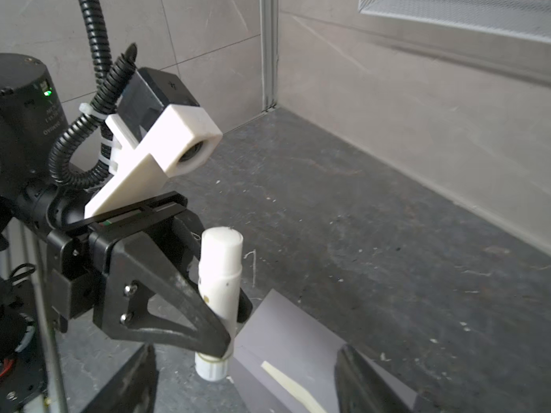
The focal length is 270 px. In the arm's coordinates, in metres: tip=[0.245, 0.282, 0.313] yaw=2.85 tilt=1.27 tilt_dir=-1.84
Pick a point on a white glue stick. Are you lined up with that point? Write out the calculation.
White glue stick: at (220, 278)
Spot straight below the gripper: below the picture
Error right in the picture ~ -0.014 m
Error up in the picture ~ 0.044 m
Picture right, in the arm's axes = (cos(yaw), sin(yaw)) = (cos(2.85), sin(2.85)) = (-0.958, 0.287)
Picture up, in the arm's axes = (-sin(yaw), cos(yaw)) = (-0.287, -0.958)
Move = error right * picture right + error up * picture up = -0.014 * (-0.958, 0.287) + 0.044 * (-0.287, -0.958) = (0.001, -0.046) m
Goal = tip + move = (0.245, 0.282) + (0.001, -0.046) = (0.246, 0.236) m
Distance to move = sqrt(0.001**2 + (-0.046)**2) = 0.046 m
Lined up (within 0.02 m)? 0.046 >= 0.02, so no
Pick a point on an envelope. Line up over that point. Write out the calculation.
Envelope: at (291, 335)
Spot straight below the gripper: below the picture
Error right in the picture ~ 0.051 m
Error up in the picture ~ 0.118 m
Picture right, in the arm's axes = (cos(yaw), sin(yaw)) = (cos(2.85), sin(2.85)) = (-0.958, 0.287)
Picture up, in the arm's axes = (-sin(yaw), cos(yaw)) = (-0.287, -0.958)
Move = error right * picture right + error up * picture up = 0.051 * (-0.958, 0.287) + 0.118 * (-0.287, -0.958) = (-0.083, -0.098) m
Goal = tip + move = (0.245, 0.282) + (-0.083, -0.098) = (0.162, 0.184) m
Distance to move = sqrt((-0.083)**2 + (-0.098)**2) = 0.128 m
Lined up already (within 0.02 m)? 0.128 >= 0.02, so no
